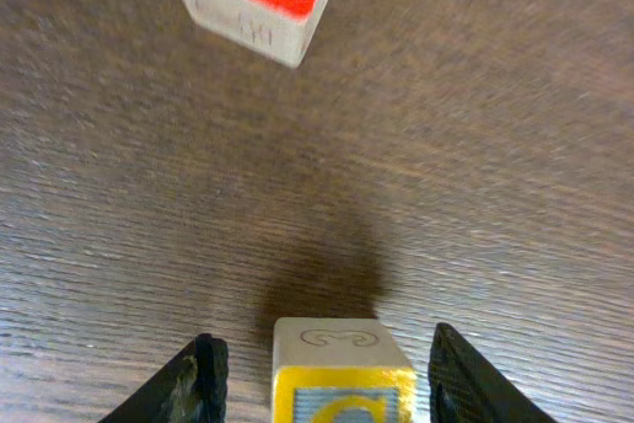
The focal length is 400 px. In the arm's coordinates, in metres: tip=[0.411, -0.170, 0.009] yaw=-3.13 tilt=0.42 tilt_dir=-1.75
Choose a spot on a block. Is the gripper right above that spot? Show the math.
Block: pixel (342, 367)
Going straight down, the gripper lands at: (310, 354)
Offset right in the image ≈ 0.005 m
Offset up in the image ≈ 0.004 m
Image right, in the arm's axes = (cos(yaw), sin(yaw)) = (cos(-3.13), sin(-3.13)) = (-1.000, -0.012)
Image up, in the arm's axes = (-sin(yaw), cos(yaw)) = (0.012, -1.000)
Move = offset right × image right + offset up × image up = 0.005 × (-1.000, -0.012) + 0.004 × (0.012, -1.000) = (-0.005, -0.004) m
New position = tip + move = (0.411, -0.170) + (-0.005, -0.004) = (0.406, -0.174) m
Length of the move = √((-0.005)² + (-0.004)²) = 0.006 m
Lined up (within 0.02 m)? 0.006 < 0.02, so yes
